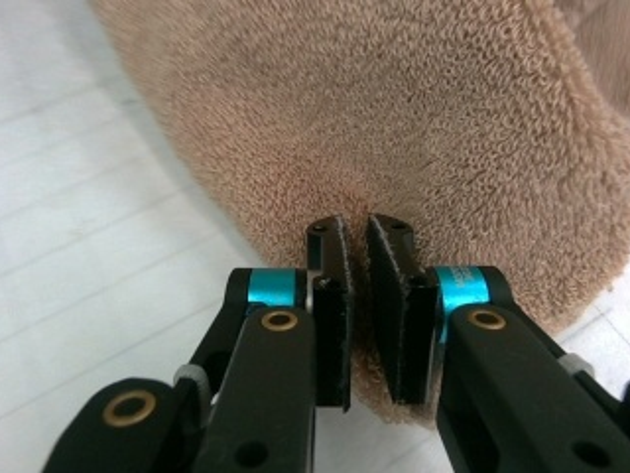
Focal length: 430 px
**Work out how far point [79, 66] is from the camera's viewpoint.**
Roughly 6 in.

**Ranking point [343, 64] and point [455, 405] by distance from the camera, which comes out farther?**
Point [343, 64], by depth.

**Between point [416, 146] and point [121, 85], what's closest to the camera?**
The closer one is point [416, 146].

**So which is further, point [201, 371] or point [130, 375]?**
Point [130, 375] is the more distant one.

